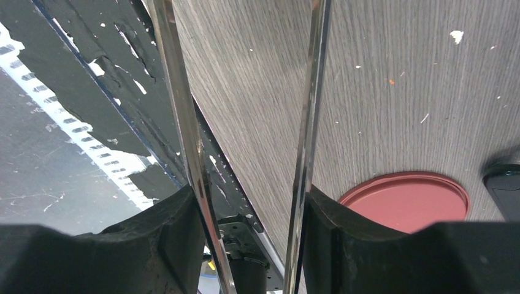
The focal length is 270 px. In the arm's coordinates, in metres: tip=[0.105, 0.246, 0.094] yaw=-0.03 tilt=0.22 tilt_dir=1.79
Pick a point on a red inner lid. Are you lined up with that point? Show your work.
Red inner lid: pixel (406, 200)
Where the gripper would land: (258, 106)
Error right in the image ≈ 0.152 m
Error up in the image ≈ -0.099 m
Image right, in the arm's axes = (cos(yaw), sin(yaw)) = (cos(-0.03), sin(-0.03)) = (1.000, -0.030)
Image up, in the arm's axes = (-sin(yaw), cos(yaw)) = (0.030, 1.000)
Move = error right · image right + error up · image up = 0.152 · (1.000, -0.030) + (-0.099) · (0.030, 1.000) = (0.149, -0.104) m
New position = tip + move = (0.105, 0.246) + (0.149, -0.104) = (0.254, 0.142) m
Distance to move = √(0.149² + (-0.104)²) = 0.182 m
Lined up (within 0.02 m)? 0.182 ≥ 0.02, so no
